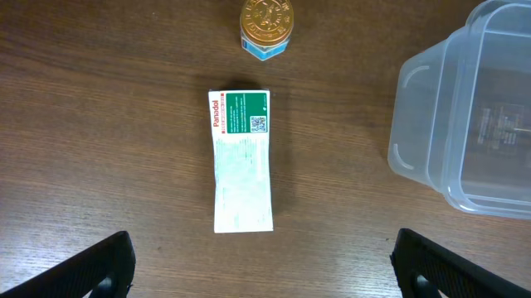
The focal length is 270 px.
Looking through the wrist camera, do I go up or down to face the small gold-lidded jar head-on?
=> Up
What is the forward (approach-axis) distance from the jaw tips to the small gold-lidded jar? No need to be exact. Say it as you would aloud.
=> Fifteen centimetres
